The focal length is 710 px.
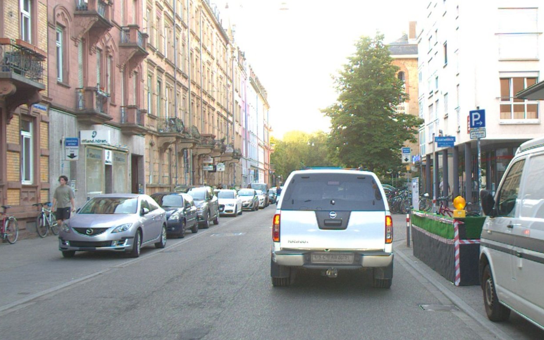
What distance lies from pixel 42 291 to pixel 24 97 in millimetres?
11538

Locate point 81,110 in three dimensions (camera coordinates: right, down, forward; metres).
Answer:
(-7.45, -2.22, 28.86)

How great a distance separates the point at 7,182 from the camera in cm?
2144

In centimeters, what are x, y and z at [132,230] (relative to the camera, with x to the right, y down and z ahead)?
(-324, 134, 1687)

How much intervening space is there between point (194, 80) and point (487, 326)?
47.9 metres

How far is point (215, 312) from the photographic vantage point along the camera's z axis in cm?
878

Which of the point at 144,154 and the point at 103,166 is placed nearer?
the point at 103,166

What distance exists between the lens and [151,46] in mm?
39941

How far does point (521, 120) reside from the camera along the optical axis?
31.7m

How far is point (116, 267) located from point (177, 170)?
31.7m

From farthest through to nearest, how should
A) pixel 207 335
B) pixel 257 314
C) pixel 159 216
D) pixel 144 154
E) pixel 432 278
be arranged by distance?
pixel 144 154, pixel 159 216, pixel 432 278, pixel 257 314, pixel 207 335

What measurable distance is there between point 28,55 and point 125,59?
12928 mm

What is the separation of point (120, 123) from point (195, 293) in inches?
939

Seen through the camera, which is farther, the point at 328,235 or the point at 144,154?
the point at 144,154

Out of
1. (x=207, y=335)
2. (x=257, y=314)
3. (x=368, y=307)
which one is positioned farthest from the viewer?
(x=368, y=307)

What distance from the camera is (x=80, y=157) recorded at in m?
25.2

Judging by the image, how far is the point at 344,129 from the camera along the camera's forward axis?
178 ft

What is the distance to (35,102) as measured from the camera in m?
21.6

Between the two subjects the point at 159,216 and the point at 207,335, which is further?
the point at 159,216

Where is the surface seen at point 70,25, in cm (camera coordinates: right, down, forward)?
(-739, -506, 2707)

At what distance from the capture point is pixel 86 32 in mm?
27685

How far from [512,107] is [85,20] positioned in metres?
22.9

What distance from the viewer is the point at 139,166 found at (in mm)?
37746
